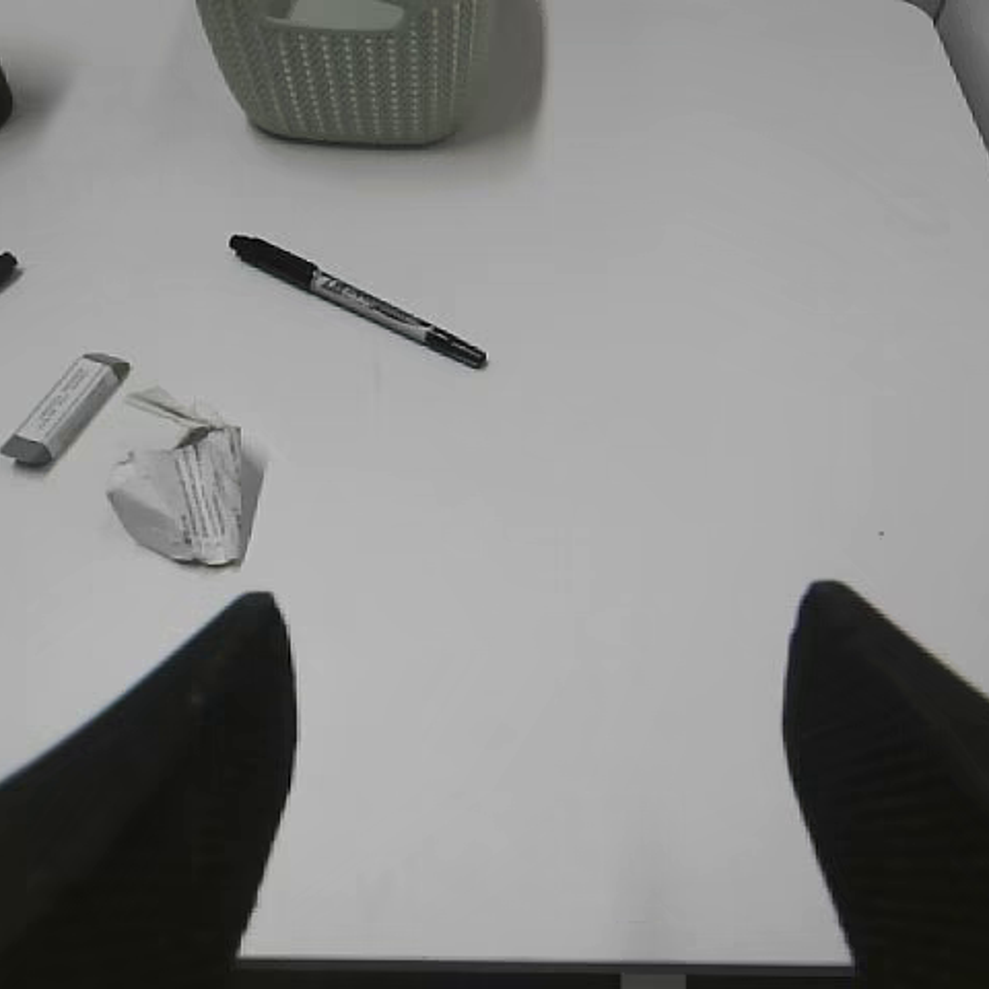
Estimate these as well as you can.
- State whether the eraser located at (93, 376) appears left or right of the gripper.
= left
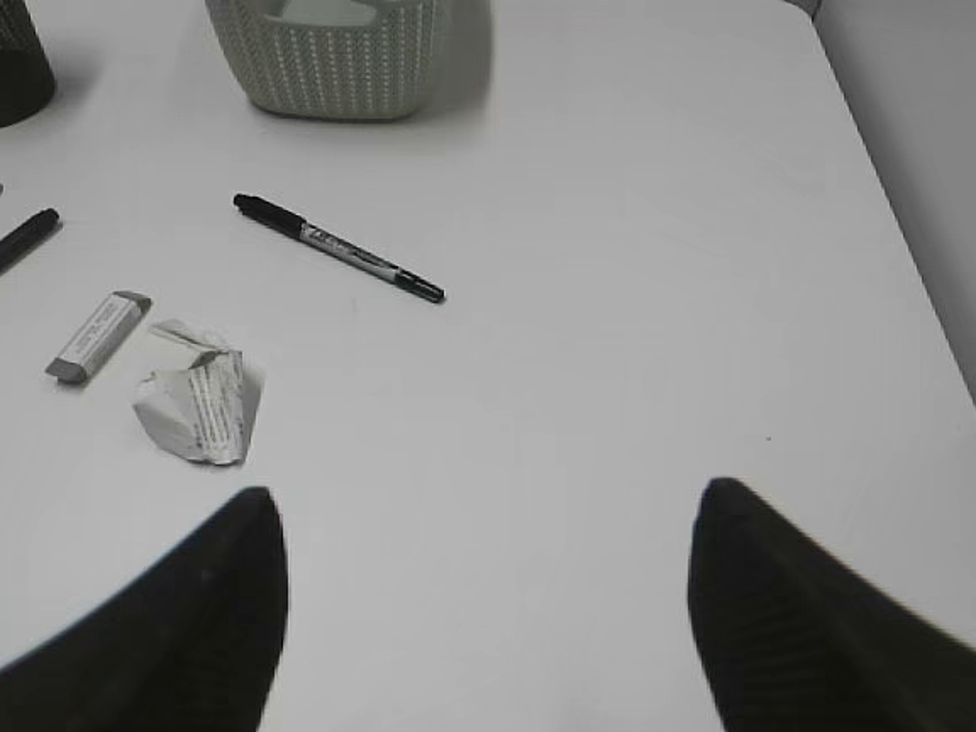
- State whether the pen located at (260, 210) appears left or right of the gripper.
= left
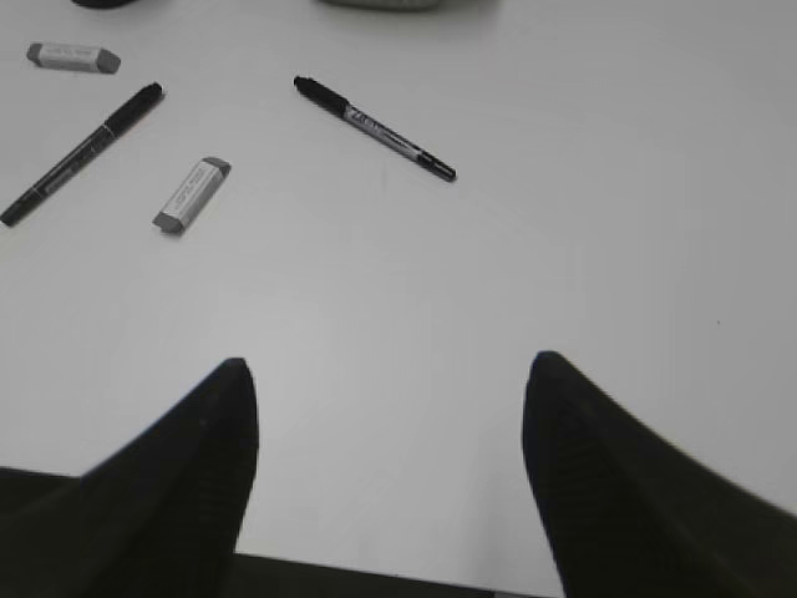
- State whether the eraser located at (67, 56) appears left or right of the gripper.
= left
